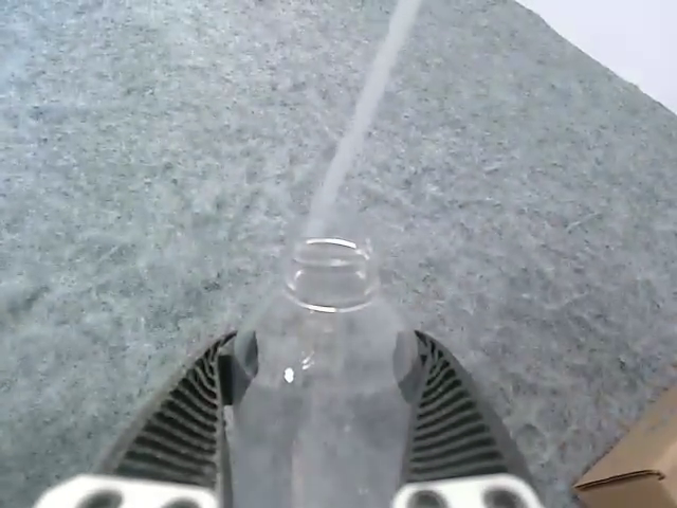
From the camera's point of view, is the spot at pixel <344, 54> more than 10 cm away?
Yes.
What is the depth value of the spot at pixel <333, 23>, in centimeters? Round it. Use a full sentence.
The z-distance from the camera to the spot at pixel <333, 23> is 35 cm.
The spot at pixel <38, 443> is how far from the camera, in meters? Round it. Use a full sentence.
Along the camera's viewing axis, the spot at pixel <38, 443> is 0.18 m out.
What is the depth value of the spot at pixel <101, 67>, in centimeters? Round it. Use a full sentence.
The spot at pixel <101, 67> appears at a camera distance of 29 cm.
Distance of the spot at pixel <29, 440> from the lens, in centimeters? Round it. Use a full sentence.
From where the picture was taken, the spot at pixel <29, 440> is about 19 cm away.
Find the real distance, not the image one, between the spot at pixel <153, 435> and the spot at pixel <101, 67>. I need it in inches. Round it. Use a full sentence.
The segment joining the spot at pixel <153, 435> and the spot at pixel <101, 67> has a length of 11 in.
